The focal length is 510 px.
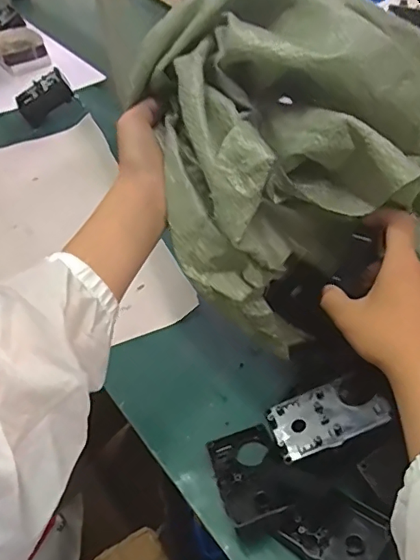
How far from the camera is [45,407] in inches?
14.73

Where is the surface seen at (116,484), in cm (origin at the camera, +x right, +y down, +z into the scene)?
(-24.3, 53.1, 128.3)

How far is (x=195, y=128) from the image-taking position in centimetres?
42.4

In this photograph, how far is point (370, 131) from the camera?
15.68 inches

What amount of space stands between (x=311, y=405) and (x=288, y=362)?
0.122 m

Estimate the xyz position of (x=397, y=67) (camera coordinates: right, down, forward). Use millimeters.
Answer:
(145, -161, 405)

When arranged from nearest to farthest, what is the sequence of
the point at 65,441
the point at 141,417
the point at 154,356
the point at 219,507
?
the point at 65,441 < the point at 219,507 < the point at 141,417 < the point at 154,356

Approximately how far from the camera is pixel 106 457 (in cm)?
131.2

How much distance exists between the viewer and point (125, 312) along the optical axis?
0.642 meters

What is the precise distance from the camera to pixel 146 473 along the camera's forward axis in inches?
50.62

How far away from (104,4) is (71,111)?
21.6 centimetres

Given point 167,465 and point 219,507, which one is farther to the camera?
point 167,465

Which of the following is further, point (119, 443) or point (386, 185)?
point (119, 443)

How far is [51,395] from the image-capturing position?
375 millimetres

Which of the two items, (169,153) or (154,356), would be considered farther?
(154,356)

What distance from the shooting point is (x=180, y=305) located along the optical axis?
70.0 cm

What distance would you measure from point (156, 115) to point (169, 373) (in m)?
0.263

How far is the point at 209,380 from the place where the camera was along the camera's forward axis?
548mm

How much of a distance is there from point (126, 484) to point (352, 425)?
1.029 metres

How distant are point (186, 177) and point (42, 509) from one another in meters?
0.297

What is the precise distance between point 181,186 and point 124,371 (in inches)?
8.50

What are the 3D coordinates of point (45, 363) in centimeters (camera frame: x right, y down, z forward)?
(-11.9, 6.2, 37.7)

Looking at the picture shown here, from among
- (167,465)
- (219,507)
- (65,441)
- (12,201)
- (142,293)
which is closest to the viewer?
(65,441)
